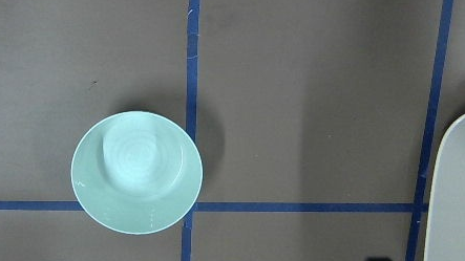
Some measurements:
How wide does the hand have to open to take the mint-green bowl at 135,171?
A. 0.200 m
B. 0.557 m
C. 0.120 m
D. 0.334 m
C. 0.120 m
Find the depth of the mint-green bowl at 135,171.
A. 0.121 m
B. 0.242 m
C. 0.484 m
C. 0.484 m
